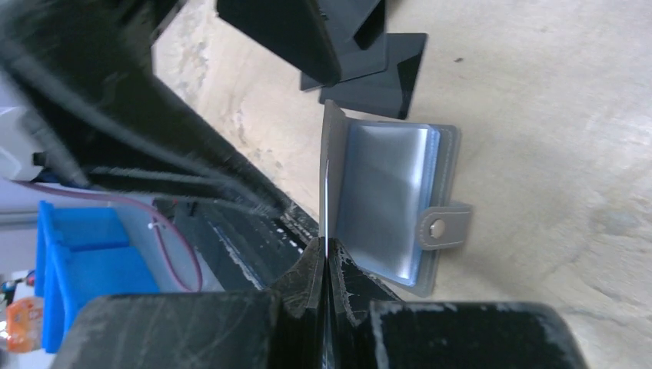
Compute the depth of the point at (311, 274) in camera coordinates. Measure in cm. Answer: 9.6 cm
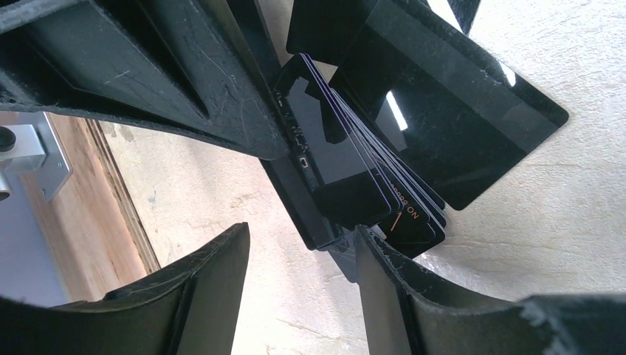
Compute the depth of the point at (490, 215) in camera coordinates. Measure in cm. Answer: 13.0 cm
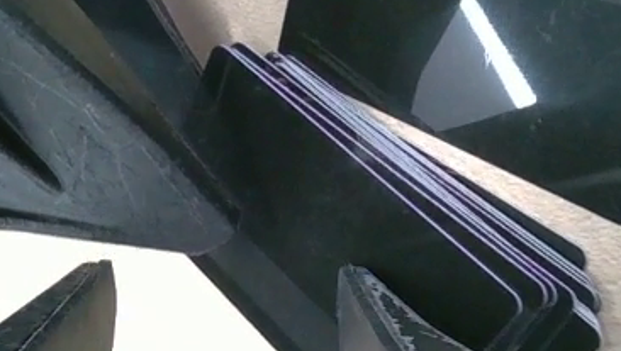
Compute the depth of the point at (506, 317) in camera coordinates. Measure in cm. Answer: 13.4 cm
